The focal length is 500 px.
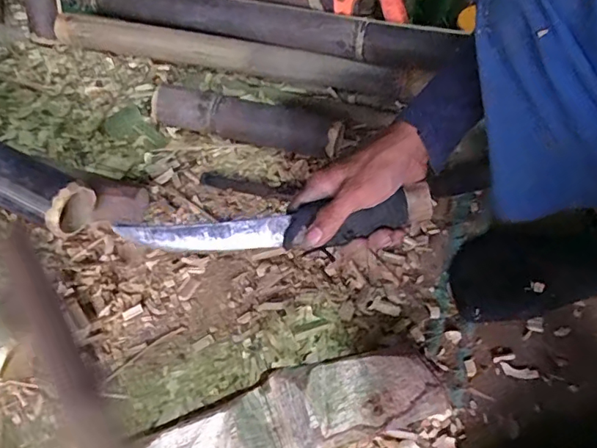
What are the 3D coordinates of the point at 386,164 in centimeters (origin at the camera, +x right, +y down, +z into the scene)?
(7.7, -5.2, 44.0)

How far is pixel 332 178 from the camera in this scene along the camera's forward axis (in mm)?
459

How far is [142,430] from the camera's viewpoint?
506 millimetres

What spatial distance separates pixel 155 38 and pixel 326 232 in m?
0.496

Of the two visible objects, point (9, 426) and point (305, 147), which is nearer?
point (9, 426)

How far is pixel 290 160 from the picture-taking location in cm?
68.6

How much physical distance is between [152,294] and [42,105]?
36.2 centimetres

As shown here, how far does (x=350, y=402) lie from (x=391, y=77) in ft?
1.497

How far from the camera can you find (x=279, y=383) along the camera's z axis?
481mm

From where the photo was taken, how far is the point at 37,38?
0.787m

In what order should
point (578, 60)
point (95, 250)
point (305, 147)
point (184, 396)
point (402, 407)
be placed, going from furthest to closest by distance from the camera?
point (305, 147) → point (95, 250) → point (184, 396) → point (402, 407) → point (578, 60)

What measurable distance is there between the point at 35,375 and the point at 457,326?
1.482 feet

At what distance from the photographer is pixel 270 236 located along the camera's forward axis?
0.489 meters

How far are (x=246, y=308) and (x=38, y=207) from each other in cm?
24.7

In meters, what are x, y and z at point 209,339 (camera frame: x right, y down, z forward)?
(-0.100, 0.129, 0.559)

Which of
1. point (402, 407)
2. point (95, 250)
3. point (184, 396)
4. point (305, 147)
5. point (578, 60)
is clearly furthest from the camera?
point (305, 147)

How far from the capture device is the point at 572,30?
26.7 cm

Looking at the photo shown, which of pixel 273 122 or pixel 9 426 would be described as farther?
pixel 273 122

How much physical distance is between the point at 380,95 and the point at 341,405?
45.1 cm

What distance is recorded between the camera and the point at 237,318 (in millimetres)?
570

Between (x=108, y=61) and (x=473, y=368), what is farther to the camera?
(x=108, y=61)

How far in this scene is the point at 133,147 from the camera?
2.302 ft

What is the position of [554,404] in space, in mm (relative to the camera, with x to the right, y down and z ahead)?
(268, 188, 521)
